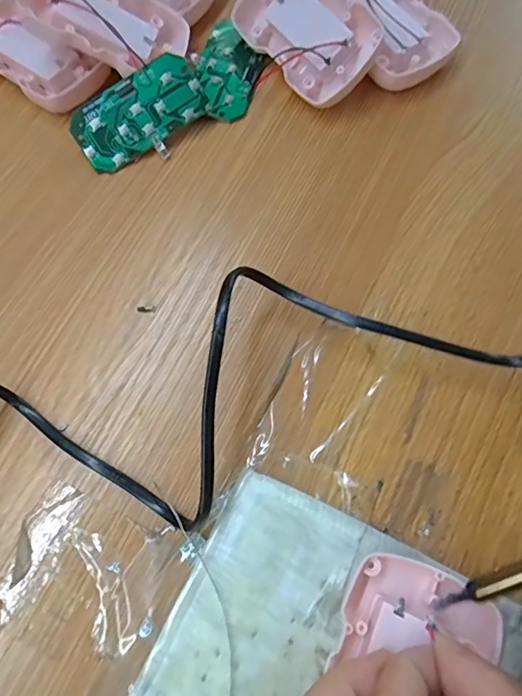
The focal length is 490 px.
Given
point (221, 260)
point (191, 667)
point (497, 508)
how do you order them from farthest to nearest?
point (221, 260), point (497, 508), point (191, 667)

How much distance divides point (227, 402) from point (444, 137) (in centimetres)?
19.6

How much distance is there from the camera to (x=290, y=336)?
0.241m

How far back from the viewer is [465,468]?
0.727 ft

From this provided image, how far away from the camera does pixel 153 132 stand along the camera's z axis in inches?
10.63

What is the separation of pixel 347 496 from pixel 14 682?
0.149 m

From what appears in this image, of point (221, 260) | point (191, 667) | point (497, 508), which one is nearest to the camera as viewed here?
point (191, 667)

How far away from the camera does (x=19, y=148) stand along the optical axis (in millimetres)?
282

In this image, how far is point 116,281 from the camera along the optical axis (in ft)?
0.823

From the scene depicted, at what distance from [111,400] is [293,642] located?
0.127 metres

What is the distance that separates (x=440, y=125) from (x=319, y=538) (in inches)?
9.28

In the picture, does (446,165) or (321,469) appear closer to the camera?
(321,469)

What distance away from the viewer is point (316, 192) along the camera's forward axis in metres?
0.269

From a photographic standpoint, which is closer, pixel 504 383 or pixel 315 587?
pixel 315 587

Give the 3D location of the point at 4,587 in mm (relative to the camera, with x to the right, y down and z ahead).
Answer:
(-105, 98, 206)

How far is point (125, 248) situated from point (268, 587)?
17.4 centimetres

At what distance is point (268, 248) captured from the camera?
0.257 m

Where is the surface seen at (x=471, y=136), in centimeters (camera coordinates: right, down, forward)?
(11.9, -12.0, 27.7)

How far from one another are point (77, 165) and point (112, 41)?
6.8 cm

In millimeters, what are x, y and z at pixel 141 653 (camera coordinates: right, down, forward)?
(-46, 118, 195)

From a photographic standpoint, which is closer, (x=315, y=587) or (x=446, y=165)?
(x=315, y=587)

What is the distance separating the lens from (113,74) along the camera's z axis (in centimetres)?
27.9

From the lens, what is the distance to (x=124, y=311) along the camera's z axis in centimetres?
24.5
